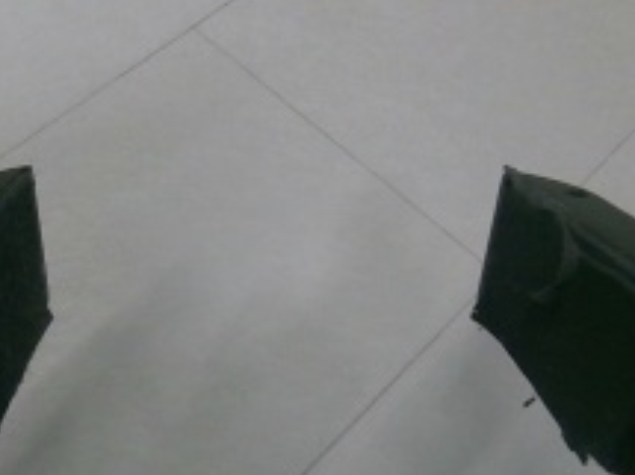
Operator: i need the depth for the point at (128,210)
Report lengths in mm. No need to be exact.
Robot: Approx. 132 mm
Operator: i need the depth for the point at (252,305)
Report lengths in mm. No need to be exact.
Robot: Approx. 126 mm
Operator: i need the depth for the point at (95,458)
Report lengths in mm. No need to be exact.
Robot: Approx. 108 mm
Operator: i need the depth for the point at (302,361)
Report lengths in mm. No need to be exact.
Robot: Approx. 122 mm
